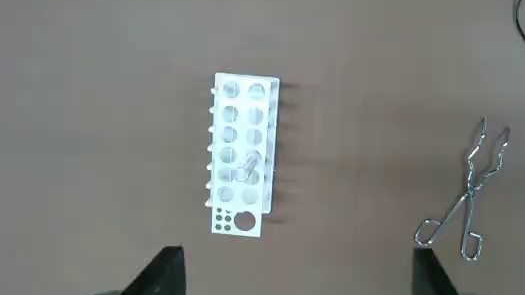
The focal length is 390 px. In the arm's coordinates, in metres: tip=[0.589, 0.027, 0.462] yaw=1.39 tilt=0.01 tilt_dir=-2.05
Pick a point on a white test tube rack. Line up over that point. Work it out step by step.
White test tube rack: at (242, 155)
Going straight down, the gripper lands at: (324, 123)
Error right in the picture ≈ -0.110 m
Error up in the picture ≈ -0.033 m
Picture right, in the arm's axes = (cos(yaw), sin(yaw)) = (cos(1.39), sin(1.39)) = (0.180, 0.984)
Picture up, in the arm's axes = (-sin(yaw), cos(yaw)) = (-0.984, 0.180)
Move = error right × picture right + error up × picture up = -0.110 × (0.180, 0.984) + (-0.033) × (-0.984, 0.180) = (0.013, -0.114) m
Goal = tip + move = (0.589, 0.027) + (0.013, -0.114) = (0.602, -0.087) m
Distance to move = √(0.013² + (-0.114)²) = 0.115 m
Lined up already (within 0.02 m)? 0.115 ≥ 0.02, so no
